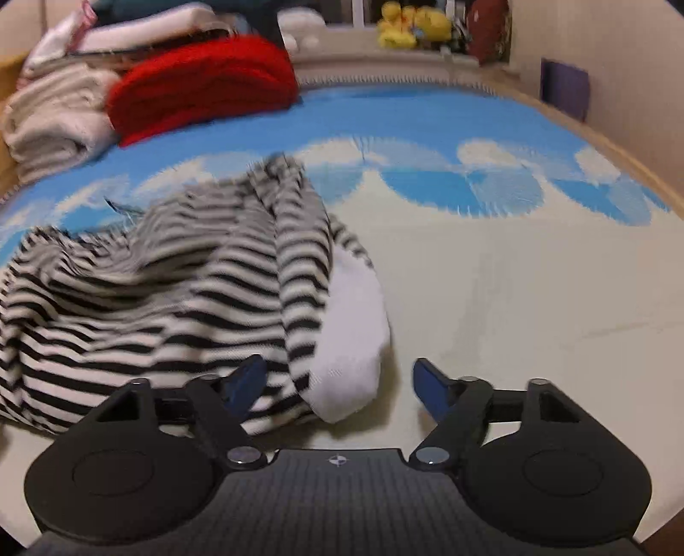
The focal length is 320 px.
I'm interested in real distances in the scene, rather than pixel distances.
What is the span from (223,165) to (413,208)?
0.38m

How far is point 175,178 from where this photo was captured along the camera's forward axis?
0.53 meters

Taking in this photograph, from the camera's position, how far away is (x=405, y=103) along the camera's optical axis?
834 mm

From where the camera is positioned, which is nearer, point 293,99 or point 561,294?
point 561,294

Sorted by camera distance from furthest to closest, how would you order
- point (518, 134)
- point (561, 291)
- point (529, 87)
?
point (529, 87) > point (518, 134) > point (561, 291)

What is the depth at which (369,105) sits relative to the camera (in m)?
0.81

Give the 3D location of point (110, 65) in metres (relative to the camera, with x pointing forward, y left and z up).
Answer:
(0.641, 0.760, 0.731)

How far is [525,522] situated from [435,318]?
0.749 feet

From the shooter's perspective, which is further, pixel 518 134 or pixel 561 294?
pixel 518 134

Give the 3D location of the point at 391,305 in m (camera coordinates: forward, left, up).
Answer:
(0.270, -0.042, -0.014)

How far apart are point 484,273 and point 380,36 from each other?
1.31 metres

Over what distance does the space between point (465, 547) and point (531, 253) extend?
1.164ft

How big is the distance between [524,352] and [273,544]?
248mm

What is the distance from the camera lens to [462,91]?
39.66 inches

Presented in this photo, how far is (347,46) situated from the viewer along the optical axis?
1.12 m

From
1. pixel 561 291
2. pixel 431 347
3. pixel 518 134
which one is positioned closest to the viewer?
pixel 431 347

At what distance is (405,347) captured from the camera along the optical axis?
238mm

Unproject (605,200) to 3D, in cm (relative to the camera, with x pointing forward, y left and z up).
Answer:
(42.3, -48.1, 16.0)

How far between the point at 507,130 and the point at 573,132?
0.823 feet

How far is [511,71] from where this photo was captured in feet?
3.55

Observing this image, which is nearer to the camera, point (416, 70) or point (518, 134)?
point (518, 134)

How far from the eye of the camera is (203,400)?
81mm

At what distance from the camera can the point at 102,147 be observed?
743 millimetres
